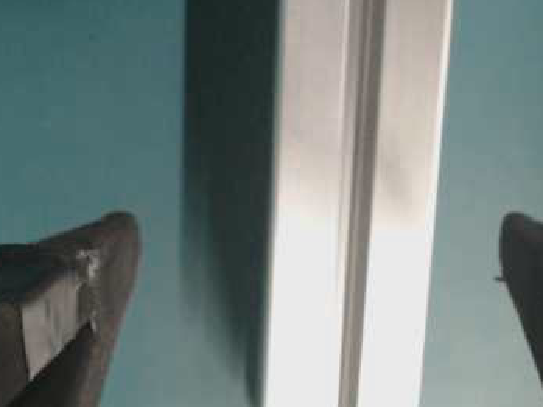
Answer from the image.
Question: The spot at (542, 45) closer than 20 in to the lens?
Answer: Yes.

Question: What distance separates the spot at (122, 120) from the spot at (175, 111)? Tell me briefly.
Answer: About 0.5 in, straight-line.

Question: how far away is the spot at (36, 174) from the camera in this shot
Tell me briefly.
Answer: Roughly 9.8 in from the viewpoint.

